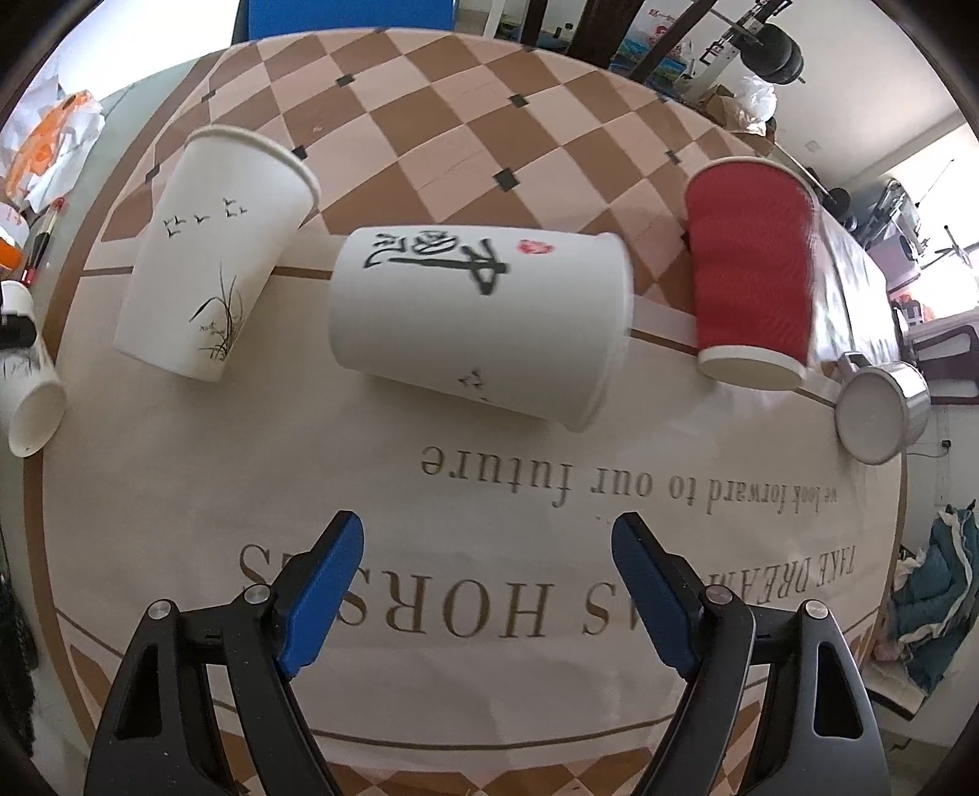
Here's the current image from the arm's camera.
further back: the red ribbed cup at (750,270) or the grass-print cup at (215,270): The red ribbed cup
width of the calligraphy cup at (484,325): 56 millimetres
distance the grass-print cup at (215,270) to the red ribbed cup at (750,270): 224 millimetres
